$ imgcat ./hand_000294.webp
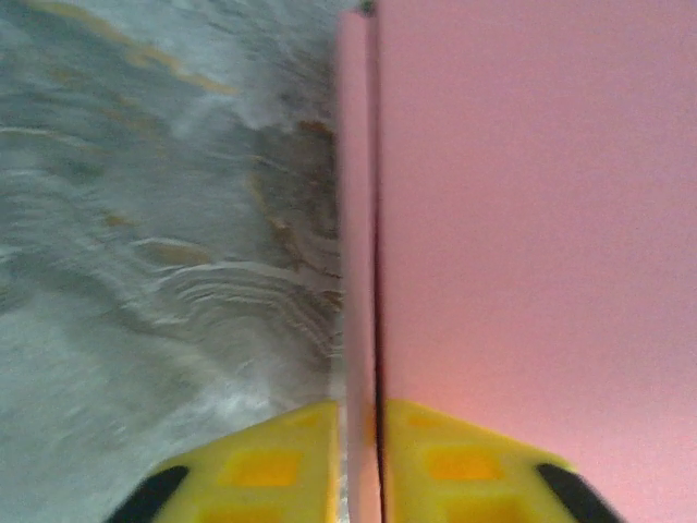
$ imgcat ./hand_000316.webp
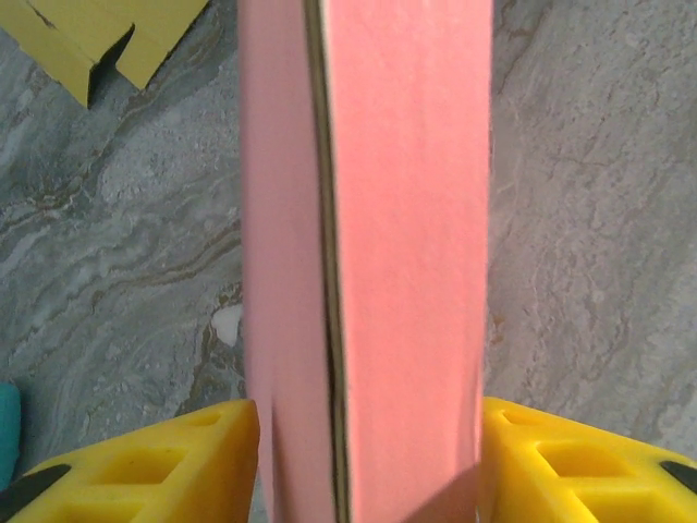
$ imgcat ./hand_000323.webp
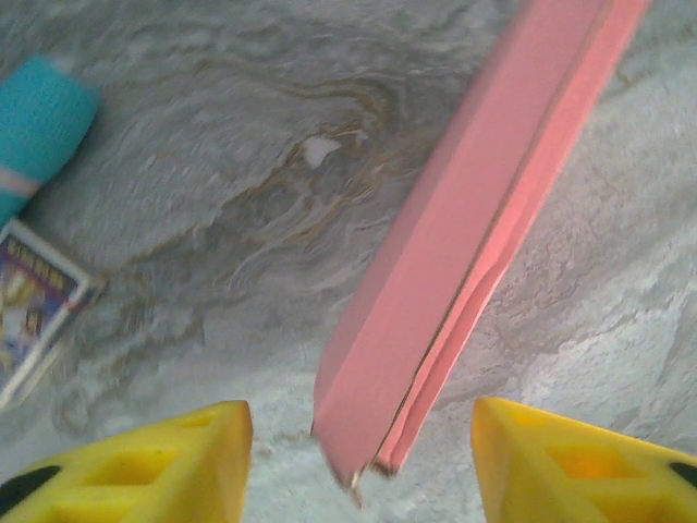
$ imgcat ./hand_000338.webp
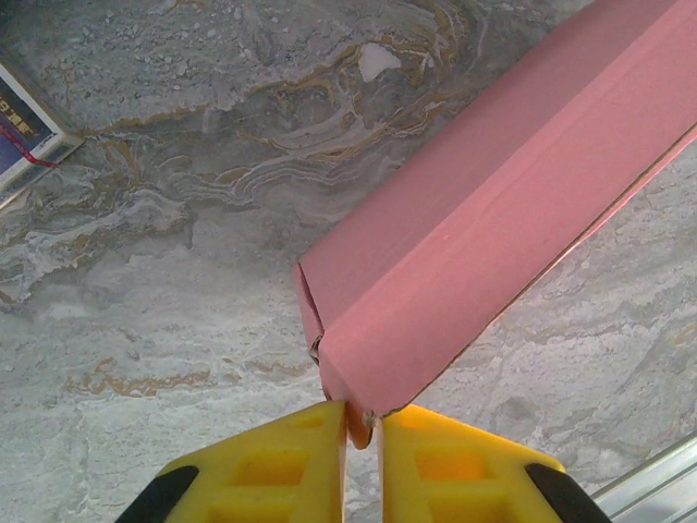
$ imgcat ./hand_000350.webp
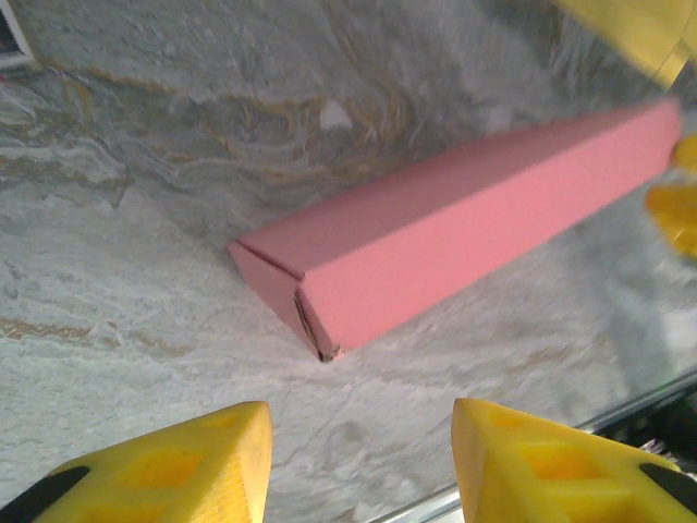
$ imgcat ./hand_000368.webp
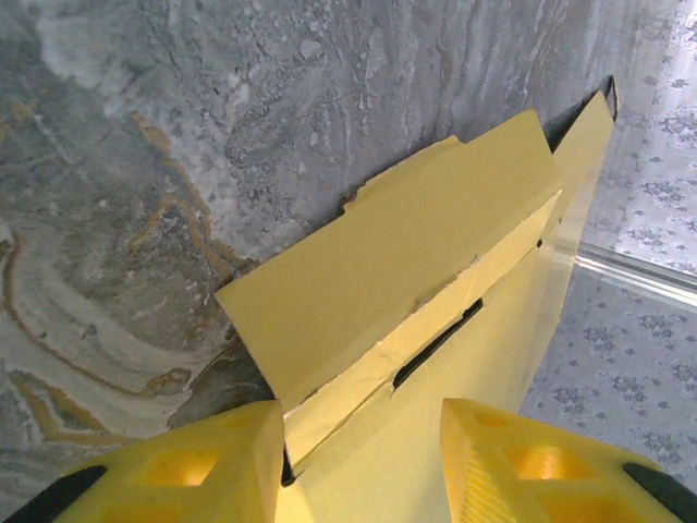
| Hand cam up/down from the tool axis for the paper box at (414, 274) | up |
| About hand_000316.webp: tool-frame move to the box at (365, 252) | right 0 cm, then up 5 cm, then back 2 cm |
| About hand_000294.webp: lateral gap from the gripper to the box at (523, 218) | right 5 cm |
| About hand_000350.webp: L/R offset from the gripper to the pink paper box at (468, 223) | right 4 cm |
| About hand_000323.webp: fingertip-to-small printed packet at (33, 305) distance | 23 cm |
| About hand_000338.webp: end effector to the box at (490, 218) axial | 2 cm |
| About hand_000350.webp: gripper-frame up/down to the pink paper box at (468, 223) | up 2 cm |
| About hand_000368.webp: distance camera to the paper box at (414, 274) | 11 cm |
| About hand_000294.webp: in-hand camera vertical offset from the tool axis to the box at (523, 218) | up 3 cm |
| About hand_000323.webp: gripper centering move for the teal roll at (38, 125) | left 17 cm, then up 4 cm |
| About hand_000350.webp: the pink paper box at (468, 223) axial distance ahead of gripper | 7 cm |
